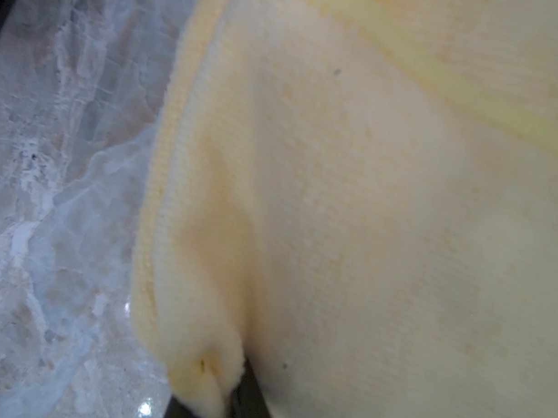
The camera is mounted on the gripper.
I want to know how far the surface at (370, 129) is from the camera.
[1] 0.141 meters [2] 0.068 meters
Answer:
2
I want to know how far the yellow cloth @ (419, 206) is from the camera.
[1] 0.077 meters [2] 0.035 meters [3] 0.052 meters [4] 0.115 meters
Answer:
1
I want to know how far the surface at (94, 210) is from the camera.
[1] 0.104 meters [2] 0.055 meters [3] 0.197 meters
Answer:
1
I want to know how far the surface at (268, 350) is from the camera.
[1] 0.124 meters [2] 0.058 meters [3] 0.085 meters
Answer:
3
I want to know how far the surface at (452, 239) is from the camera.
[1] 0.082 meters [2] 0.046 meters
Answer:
1
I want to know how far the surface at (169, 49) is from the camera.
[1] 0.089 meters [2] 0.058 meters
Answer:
1
